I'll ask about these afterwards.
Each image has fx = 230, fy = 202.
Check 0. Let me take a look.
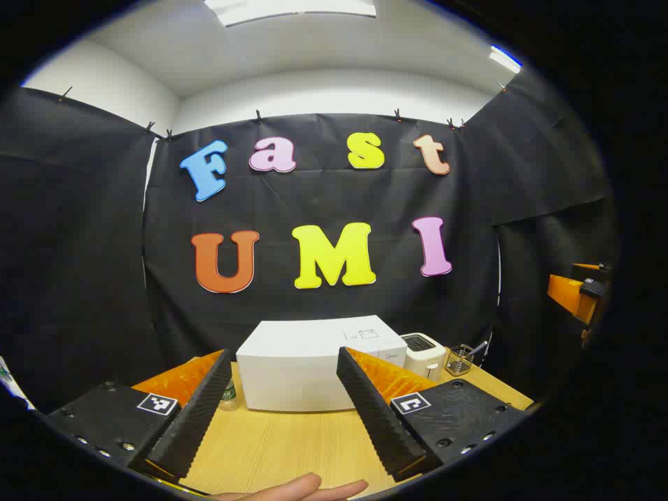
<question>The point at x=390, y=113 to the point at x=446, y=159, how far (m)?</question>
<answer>roughly 0.459 m</answer>
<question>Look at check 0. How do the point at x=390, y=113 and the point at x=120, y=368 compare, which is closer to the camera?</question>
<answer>the point at x=120, y=368</answer>
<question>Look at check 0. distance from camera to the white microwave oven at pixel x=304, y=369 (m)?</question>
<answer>roughly 0.403 m</answer>
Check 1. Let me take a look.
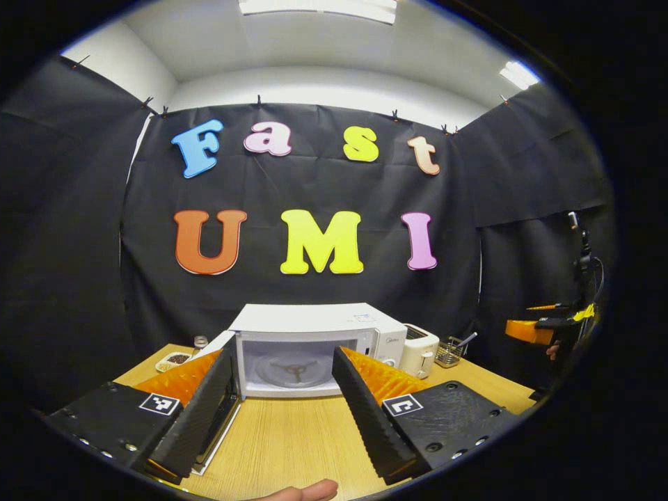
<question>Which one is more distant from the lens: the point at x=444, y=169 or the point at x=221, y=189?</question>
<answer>the point at x=444, y=169</answer>
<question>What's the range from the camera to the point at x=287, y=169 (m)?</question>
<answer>roughly 0.870 m</answer>
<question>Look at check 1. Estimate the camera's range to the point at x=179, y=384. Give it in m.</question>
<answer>roughly 0.070 m</answer>
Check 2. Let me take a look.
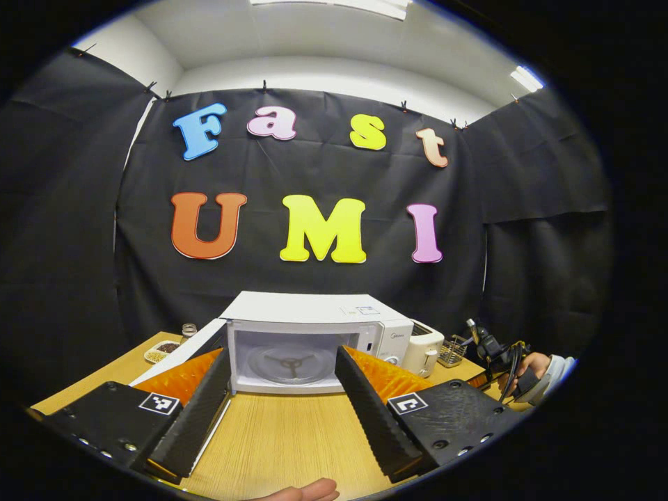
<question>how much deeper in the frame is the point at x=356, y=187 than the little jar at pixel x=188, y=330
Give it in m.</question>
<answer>roughly 0.572 m</answer>
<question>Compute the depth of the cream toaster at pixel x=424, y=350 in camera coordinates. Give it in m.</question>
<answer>roughly 0.464 m</answer>
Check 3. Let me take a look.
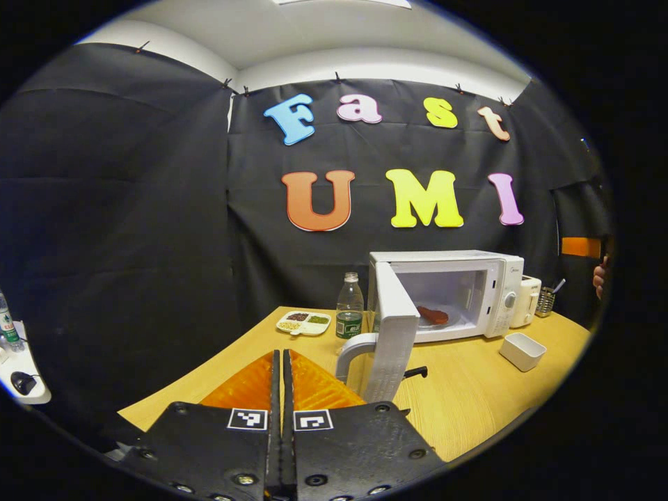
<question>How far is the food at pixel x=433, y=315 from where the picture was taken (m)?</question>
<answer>roughly 0.538 m</answer>
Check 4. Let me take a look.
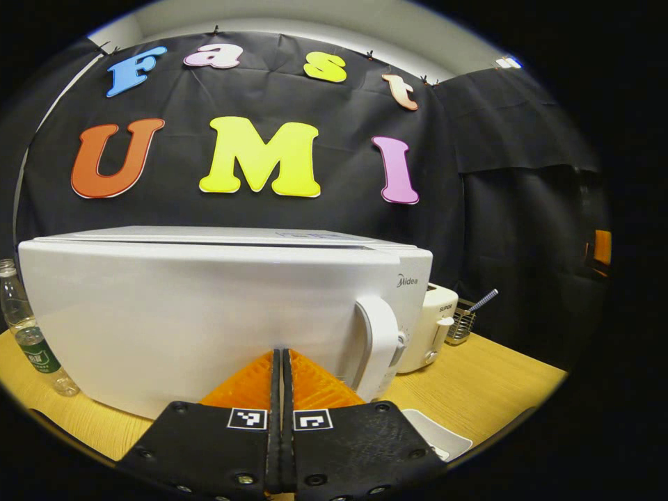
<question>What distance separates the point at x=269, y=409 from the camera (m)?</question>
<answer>roughly 0.068 m</answer>
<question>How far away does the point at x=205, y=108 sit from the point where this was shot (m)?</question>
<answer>roughly 0.446 m</answer>
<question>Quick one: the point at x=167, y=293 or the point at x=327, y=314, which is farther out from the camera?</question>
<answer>the point at x=327, y=314</answer>
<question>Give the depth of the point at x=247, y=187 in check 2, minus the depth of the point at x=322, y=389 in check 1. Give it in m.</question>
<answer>0.326 m</answer>
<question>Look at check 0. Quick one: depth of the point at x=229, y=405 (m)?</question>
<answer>roughly 0.378 m</answer>
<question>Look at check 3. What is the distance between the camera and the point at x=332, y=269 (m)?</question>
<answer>roughly 0.872 m</answer>
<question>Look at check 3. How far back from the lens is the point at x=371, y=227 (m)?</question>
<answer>roughly 0.875 m</answer>
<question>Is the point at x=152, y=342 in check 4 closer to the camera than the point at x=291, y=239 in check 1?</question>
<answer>yes</answer>
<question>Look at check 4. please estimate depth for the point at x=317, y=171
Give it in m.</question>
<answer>roughly 0.609 m</answer>
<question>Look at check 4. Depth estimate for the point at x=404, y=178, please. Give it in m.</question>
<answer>roughly 0.729 m</answer>
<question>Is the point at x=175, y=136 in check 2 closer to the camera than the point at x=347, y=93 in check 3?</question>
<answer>yes</answer>
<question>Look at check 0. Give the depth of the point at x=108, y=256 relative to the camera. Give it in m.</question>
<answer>roughly 0.515 m</answer>
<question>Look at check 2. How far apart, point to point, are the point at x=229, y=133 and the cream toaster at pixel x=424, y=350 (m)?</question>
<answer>roughly 1.101 m</answer>
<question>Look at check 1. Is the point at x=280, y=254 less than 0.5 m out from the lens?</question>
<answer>no</answer>
